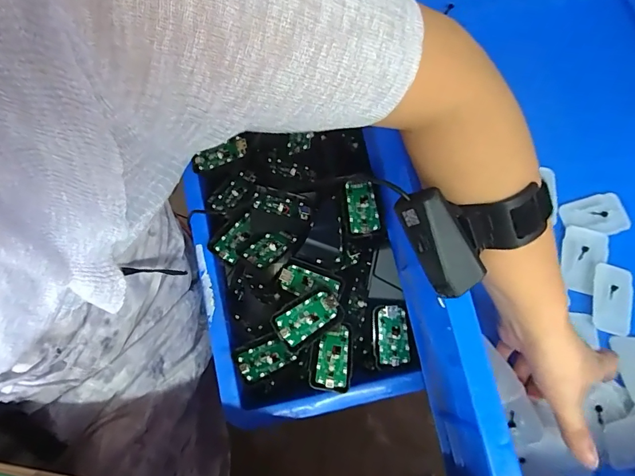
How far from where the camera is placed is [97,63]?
14.4 centimetres

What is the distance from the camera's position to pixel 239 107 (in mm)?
193

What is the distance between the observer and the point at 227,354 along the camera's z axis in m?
0.425

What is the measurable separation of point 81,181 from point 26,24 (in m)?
0.072

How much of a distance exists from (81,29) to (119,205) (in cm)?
8.6

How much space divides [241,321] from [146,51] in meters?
0.330

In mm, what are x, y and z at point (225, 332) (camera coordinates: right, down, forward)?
(-98, 101, 433)

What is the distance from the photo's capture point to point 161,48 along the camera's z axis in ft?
0.505

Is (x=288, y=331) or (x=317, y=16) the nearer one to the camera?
(x=317, y=16)

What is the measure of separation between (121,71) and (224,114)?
0.175 feet

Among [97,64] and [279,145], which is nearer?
[97,64]

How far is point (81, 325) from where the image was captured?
347mm

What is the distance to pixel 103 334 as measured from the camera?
0.366m

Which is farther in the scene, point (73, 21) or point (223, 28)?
point (223, 28)

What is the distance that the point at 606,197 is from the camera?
0.477m

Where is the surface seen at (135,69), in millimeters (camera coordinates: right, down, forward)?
(-70, -65, 154)

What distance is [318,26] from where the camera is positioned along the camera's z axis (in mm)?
185

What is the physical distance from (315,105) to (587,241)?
0.385m

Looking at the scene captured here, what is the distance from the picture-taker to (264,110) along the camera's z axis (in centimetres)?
19.8

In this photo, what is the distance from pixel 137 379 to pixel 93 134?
31.4 centimetres

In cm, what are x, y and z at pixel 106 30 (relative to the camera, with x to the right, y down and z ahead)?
(-7.5, -7.4, 14.1)

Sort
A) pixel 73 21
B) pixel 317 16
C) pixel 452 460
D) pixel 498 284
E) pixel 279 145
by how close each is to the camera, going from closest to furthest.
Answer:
pixel 73 21, pixel 317 16, pixel 498 284, pixel 452 460, pixel 279 145

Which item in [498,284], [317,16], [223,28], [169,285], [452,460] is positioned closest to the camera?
[223,28]
